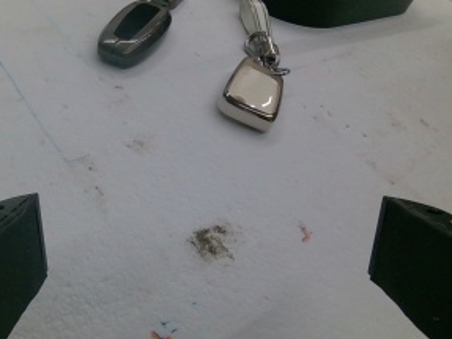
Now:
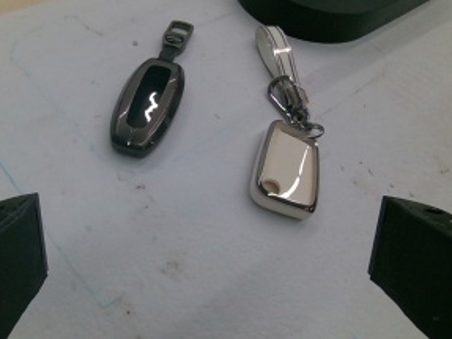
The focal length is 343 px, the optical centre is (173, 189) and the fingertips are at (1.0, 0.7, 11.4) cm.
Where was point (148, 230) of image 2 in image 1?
[120, 117]
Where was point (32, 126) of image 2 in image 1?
[27, 32]
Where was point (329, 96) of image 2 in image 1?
[299, 59]
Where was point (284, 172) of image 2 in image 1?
[250, 94]
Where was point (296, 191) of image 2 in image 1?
[259, 105]
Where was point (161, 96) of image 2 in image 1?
[147, 23]
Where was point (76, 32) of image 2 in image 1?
out of view
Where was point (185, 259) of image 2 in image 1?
[150, 141]
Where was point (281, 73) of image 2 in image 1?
[257, 29]
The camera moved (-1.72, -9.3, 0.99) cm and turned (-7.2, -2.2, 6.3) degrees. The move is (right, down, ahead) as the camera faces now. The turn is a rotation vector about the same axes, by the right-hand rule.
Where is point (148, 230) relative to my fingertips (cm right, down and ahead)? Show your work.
Match in image 1: (120, 117)
Lens distortion: small
Without the rotation = (120, 117) rotated by (7.2, 2.2, -6.3) degrees = (122, 77)
Disparity in y = 77 - 230 = -153 px
Pixels from centre = 77 - 189 = -112 px
Depth = (focal length × move down - pixels from centre × move ahead) / disparity = (343 × (-9.3) - (-112) × 0.99) / (-153) = (-3189.9 - (-110.88)) / (-153) = -3079.02 / (-153) = 20.1 cm
Right of the camera = (x - centre x) × depth / focal length = (148 - 173) × 20.1 / 343 = -1.5 cm
Down from the camera = (y - centre y) × depth / focal length = (230 - 189) × 20.1 / 343 = 2.4 cm
From the fingertips = (right, down, depth) - fingertips = (-1.5, 2.4, 20.1) - (1.0, 0.7, 11.4) = (-2.5, 1.7, 8.7) cm
Would closing now pinch that exact spot? no
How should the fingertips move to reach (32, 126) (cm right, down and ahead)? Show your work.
Match in image 1: (27, 32)
Lens distortion: small
Without the rotation = (27, 32) rotated by (7.2, 2.2, -6.3) degrees = (14, -3)
Disparity in y = -3 - 126 = -129 px
Pixels from centre = -3 - 189 = -192 px
Depth = (focal length × move down - pixels from centre × move ahead) / disparity = (343 × (-9.3) - (-192) × 0.99) / (-129) = (-3189.9 - (-190.08)) / (-129) = -2999.82 / (-129) = 23.3 cm
Right of the camera = (x - centre x) × depth / focal length = (32 - 173) × 23.3 / 343 = -9.6 cm
Down from the camera = (y - centre y) × depth / focal length = (126 - 189) × 23.3 / 343 = -4.3 cm
From the fingertips = (right, down, depth) - fingertips = (-9.6, -4.3, 23.3) - (1.0, 0.7, 11.4) = (-10.6, -5.0, 11.9) cm
Would closing now pinch that exact spot? no
